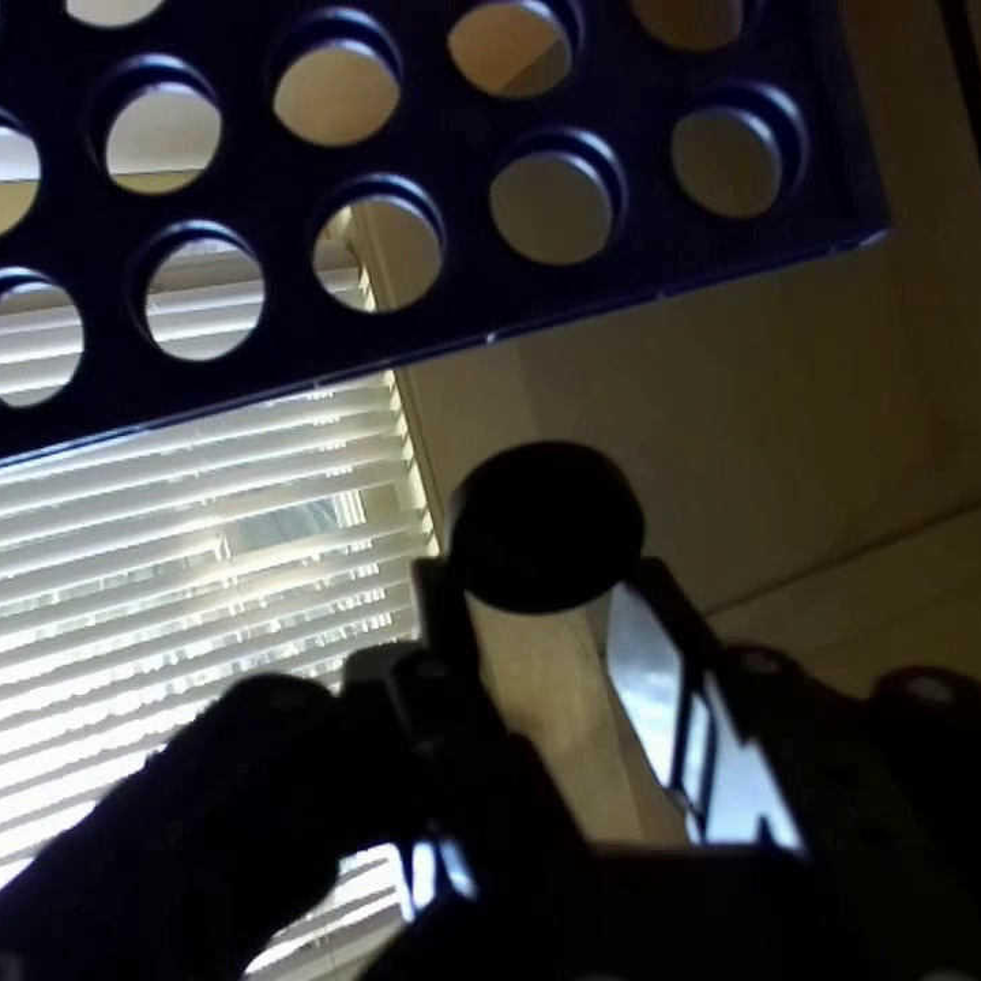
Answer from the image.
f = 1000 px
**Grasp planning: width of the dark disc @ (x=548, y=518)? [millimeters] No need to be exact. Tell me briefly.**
The dark disc @ (x=548, y=518) is approximately 33 mm in width.

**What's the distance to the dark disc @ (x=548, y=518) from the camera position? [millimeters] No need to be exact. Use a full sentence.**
The distance from the camera to the dark disc @ (x=548, y=518) comes out to 167 mm.

